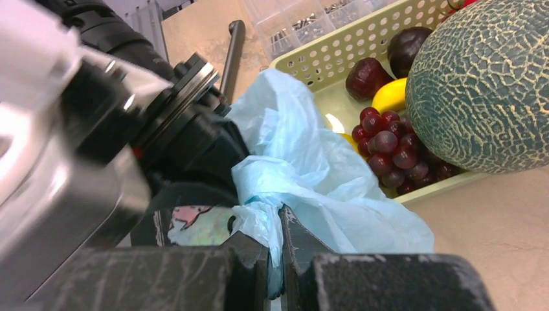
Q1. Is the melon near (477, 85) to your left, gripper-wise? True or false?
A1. False

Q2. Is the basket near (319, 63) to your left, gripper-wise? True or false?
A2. False

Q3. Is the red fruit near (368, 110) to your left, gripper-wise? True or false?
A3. False

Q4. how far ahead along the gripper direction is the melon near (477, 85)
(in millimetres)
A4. 55 millimetres.

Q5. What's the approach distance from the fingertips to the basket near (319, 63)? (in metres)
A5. Around 0.250 metres forward.

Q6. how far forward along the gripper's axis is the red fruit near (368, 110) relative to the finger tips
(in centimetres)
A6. About 15.7 centimetres along the axis.

